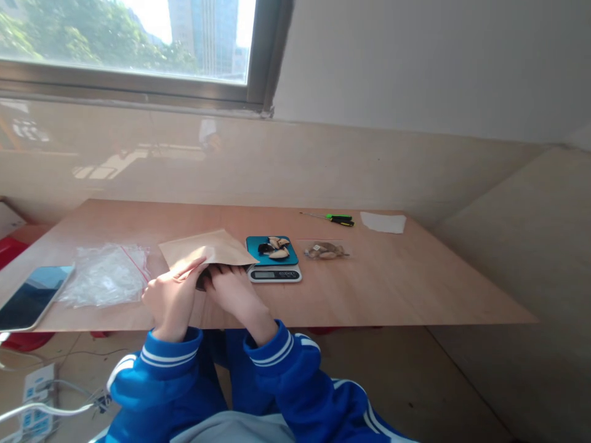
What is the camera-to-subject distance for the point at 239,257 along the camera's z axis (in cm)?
36.5

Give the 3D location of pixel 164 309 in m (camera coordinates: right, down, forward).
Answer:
(-0.167, 0.151, 0.218)

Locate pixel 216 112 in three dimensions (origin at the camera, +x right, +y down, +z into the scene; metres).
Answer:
(-0.205, -0.374, 0.477)

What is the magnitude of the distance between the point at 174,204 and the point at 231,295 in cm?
53.7

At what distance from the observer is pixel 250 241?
54.4cm

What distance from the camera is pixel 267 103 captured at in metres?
0.490

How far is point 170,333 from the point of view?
0.207 m

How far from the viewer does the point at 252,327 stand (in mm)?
257

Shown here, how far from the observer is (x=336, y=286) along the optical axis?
52.0 centimetres

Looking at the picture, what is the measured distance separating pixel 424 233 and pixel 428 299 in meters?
0.360

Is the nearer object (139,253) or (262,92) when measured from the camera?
(139,253)

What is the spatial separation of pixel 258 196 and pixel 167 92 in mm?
444

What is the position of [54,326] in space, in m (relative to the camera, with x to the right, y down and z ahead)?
(-0.426, 0.253, 0.254)

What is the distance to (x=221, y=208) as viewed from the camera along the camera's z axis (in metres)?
0.678

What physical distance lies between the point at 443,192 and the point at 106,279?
43.97 inches

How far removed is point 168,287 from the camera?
229mm

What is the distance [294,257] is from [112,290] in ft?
1.370

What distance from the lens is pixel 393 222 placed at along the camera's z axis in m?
0.849

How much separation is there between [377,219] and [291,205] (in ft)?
1.081
